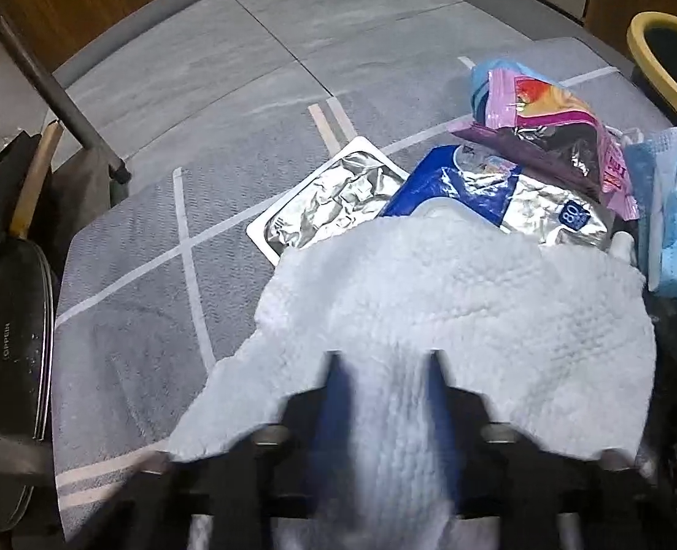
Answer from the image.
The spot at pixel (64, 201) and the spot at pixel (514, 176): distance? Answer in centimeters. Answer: 64.0 cm
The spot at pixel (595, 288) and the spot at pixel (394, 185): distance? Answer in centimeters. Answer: 13.4 cm
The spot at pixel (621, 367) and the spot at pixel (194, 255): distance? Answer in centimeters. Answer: 23.9 cm
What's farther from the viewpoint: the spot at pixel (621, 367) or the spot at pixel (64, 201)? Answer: The spot at pixel (64, 201)
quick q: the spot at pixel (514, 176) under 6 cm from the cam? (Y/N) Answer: N
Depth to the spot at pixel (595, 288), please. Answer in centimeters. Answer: 12.5 cm
